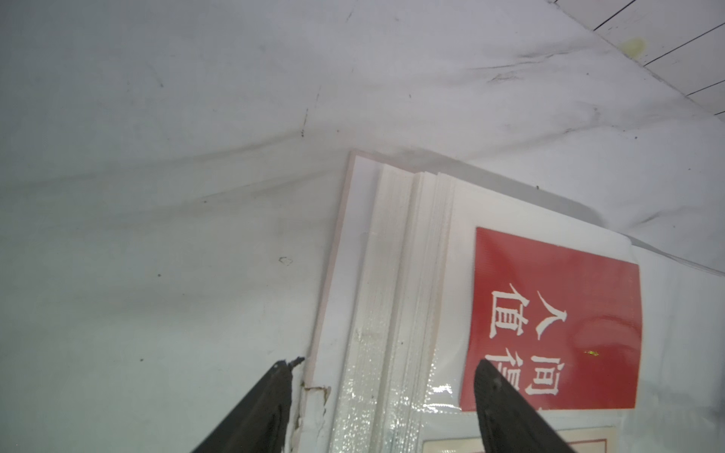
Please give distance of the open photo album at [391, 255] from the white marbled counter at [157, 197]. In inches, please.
4.7 inches
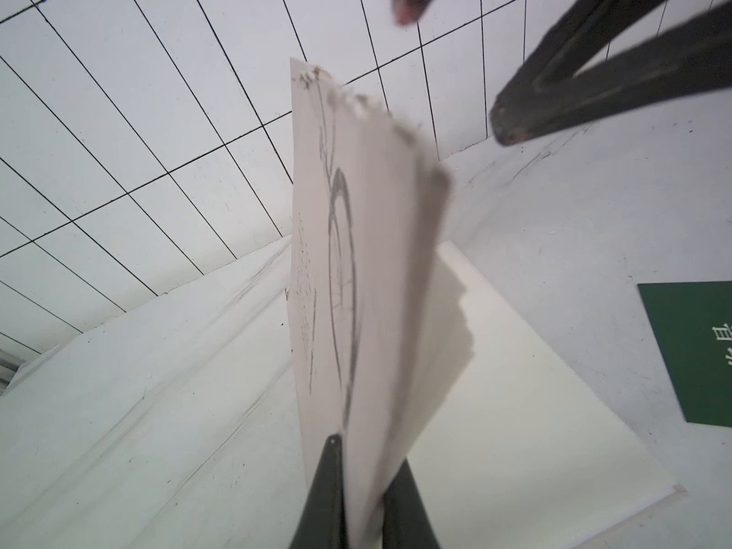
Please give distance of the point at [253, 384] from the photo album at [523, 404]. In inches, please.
8.9 inches
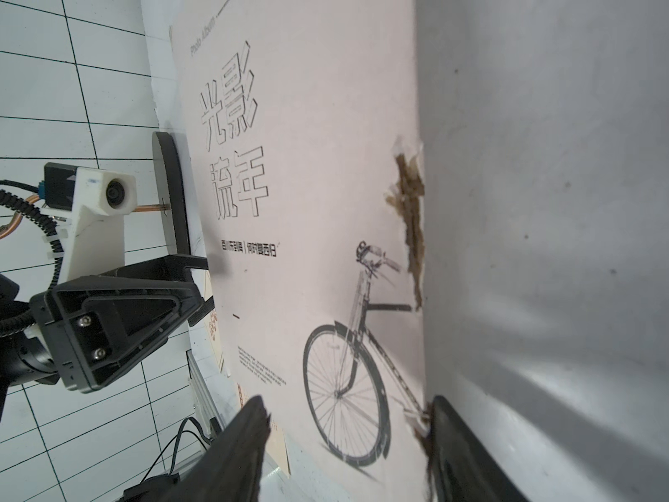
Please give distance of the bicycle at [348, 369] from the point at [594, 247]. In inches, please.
3.4 inches
